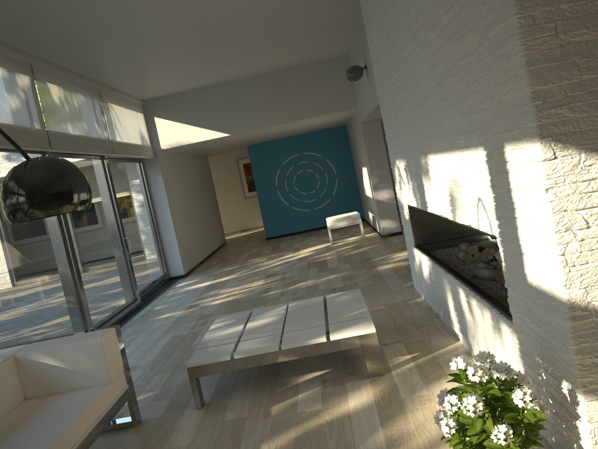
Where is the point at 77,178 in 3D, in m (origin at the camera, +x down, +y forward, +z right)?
(-0.15, 1.87, -0.72)

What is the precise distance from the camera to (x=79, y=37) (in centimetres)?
556

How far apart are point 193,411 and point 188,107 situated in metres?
6.82

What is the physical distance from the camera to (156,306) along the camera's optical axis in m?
7.68

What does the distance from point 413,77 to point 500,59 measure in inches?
66.5

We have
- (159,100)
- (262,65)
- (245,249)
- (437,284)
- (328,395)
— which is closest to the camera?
(328,395)

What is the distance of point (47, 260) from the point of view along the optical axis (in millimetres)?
5459

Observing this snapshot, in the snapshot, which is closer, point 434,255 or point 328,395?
point 328,395

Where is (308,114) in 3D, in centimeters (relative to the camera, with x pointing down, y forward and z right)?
(-182, 958, 16)

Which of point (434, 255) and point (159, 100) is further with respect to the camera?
point (159, 100)

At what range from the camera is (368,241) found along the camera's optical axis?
381 inches

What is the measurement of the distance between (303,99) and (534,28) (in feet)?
25.6

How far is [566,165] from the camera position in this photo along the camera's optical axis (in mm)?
1960

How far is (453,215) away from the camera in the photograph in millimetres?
3437

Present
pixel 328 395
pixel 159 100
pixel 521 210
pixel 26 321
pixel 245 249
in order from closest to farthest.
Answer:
pixel 521 210 → pixel 328 395 → pixel 26 321 → pixel 159 100 → pixel 245 249

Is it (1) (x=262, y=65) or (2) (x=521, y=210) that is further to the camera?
(1) (x=262, y=65)

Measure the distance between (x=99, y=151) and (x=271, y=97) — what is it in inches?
132

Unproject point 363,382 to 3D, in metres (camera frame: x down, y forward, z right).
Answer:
(0.98, 3.59, 0.40)

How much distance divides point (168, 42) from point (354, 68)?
91.4 inches

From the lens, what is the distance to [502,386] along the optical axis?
2.01m

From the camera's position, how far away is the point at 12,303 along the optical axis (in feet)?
15.5

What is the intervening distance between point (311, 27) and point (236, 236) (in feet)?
31.1

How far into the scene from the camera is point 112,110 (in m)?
8.04
